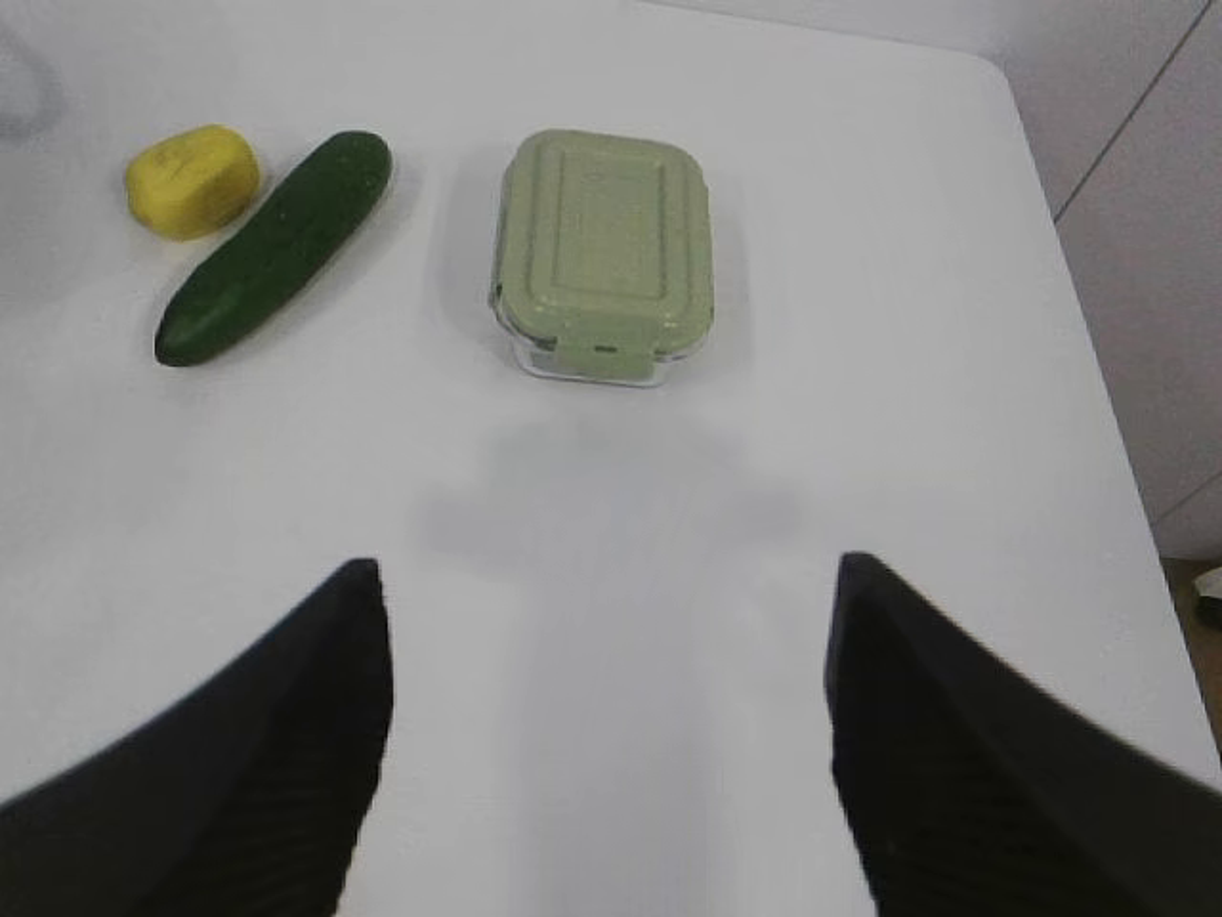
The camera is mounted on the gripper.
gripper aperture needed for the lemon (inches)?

about 2.6 inches

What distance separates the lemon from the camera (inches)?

about 18.6 inches

